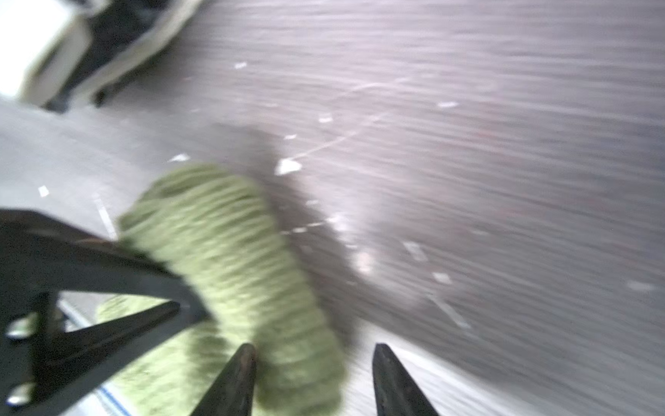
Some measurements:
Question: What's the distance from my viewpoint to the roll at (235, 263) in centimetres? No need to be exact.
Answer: ~10 cm

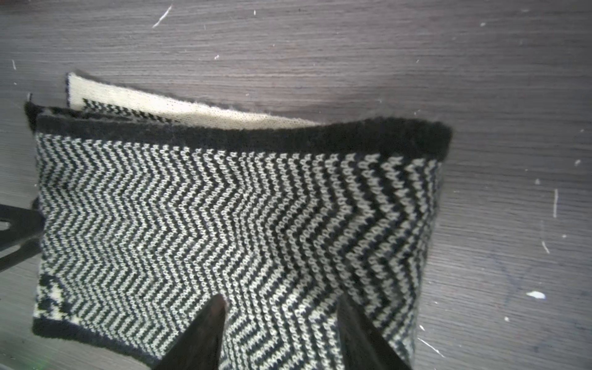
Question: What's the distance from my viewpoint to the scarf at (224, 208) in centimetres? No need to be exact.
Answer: ~15 cm

